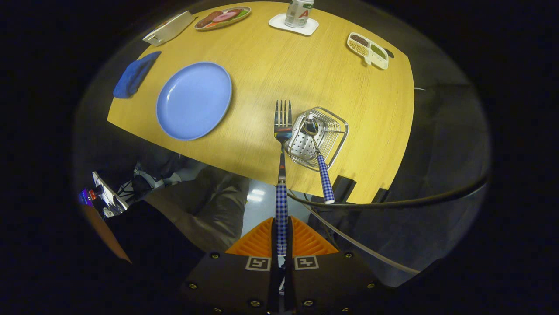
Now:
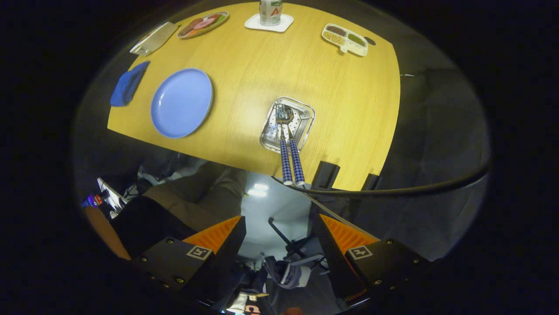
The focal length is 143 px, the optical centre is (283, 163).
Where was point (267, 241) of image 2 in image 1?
hidden
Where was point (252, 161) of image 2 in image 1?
[269, 172]
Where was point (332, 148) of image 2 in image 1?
[350, 163]
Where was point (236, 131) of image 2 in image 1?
[253, 137]
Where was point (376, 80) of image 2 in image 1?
[394, 96]
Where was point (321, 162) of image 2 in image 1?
[339, 176]
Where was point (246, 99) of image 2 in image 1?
[268, 103]
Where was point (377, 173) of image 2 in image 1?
[387, 187]
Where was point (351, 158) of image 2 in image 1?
[366, 173]
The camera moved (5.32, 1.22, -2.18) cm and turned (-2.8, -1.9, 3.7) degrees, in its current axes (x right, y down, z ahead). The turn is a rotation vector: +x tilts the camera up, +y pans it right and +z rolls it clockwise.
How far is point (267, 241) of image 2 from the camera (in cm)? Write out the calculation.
Same point in image 1: hidden, so can't triangulate
Depth by eye ≈ 115.7 cm
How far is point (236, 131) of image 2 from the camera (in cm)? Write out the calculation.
Same point in image 1: (253, 137)
Lens distortion: too large to triangulate
Depth by eye ≈ 32.1 cm
